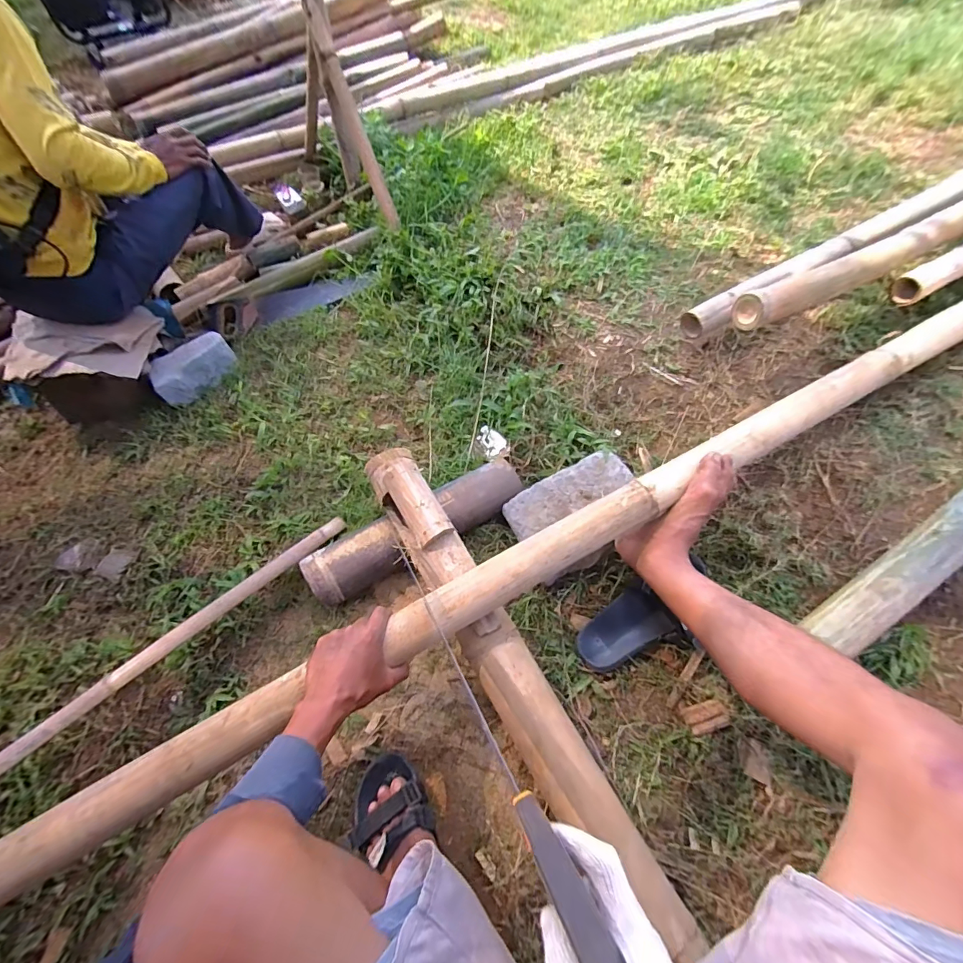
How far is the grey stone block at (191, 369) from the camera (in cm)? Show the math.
Edges: (154, 391), (232, 350)
Real span ≈ 22.6 cm
Span in the image = √((232 - 154)² + (391 - 350)²) = 88 px
Focal length ≈ 440 px
Depth = focal length · real span / span in the image = 440 · 22.6 / 88 = 113.0 cm
